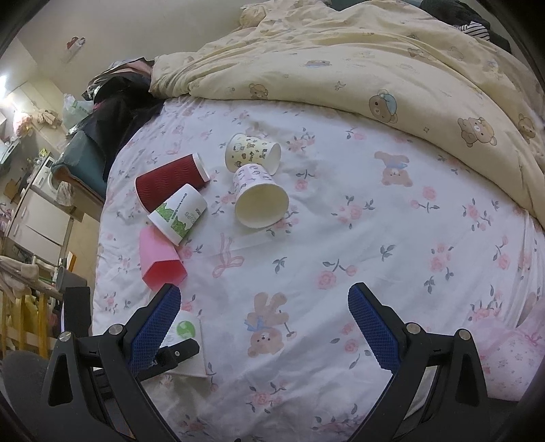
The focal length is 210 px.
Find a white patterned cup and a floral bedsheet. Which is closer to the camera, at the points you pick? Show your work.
White patterned cup: at (262, 203), depth ≈ 25.8 cm
Floral bedsheet: at (385, 210), depth ≈ 22.7 cm
Comparison: 22.7 < 25.8
Closer to the camera: floral bedsheet
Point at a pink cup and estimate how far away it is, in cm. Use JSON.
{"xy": [161, 266], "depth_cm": 25.5}
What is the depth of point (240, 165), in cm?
31.5
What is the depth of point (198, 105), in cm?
57.4
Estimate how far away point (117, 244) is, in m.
0.384
